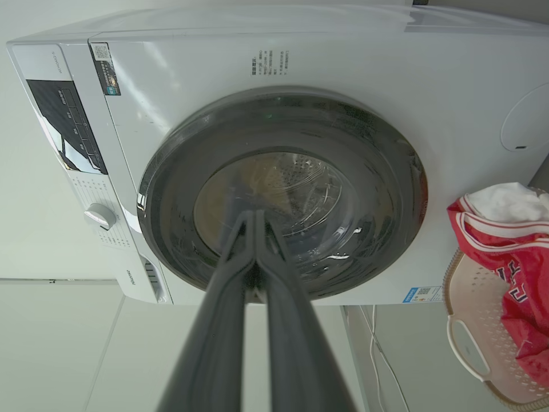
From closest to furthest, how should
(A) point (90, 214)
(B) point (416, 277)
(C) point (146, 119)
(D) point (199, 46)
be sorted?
(D) point (199, 46) → (C) point (146, 119) → (A) point (90, 214) → (B) point (416, 277)

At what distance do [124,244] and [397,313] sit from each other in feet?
3.267

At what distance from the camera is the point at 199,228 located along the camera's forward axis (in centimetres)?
53.5

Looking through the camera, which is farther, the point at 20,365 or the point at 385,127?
the point at 20,365

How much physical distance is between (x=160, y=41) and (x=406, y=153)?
35.5 cm

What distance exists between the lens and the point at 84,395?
3.603 feet

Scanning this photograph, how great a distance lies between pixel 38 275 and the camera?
4.940 feet

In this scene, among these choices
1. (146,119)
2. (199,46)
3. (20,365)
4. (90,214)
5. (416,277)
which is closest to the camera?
(199,46)

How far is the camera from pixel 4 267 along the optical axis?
143.9cm

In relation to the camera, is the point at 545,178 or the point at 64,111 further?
the point at 545,178

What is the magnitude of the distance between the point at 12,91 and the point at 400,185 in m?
1.212

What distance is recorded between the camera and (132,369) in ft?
3.960

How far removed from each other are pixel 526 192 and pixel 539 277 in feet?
0.584

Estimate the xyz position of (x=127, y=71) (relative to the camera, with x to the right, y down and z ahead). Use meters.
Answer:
(-0.192, -0.176, 0.348)

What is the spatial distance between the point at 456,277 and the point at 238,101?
1.710ft

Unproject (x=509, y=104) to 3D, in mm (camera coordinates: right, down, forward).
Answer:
(340, -147, 422)

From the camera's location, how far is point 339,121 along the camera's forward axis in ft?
1.215

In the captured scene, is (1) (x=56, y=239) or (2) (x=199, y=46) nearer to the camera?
(2) (x=199, y=46)

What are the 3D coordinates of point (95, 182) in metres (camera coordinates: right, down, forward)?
(-0.311, -0.041, 0.463)

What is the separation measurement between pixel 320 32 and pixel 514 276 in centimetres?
53.9

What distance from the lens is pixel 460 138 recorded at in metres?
0.450

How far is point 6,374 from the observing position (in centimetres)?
109.9

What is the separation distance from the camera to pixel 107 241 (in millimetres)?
555
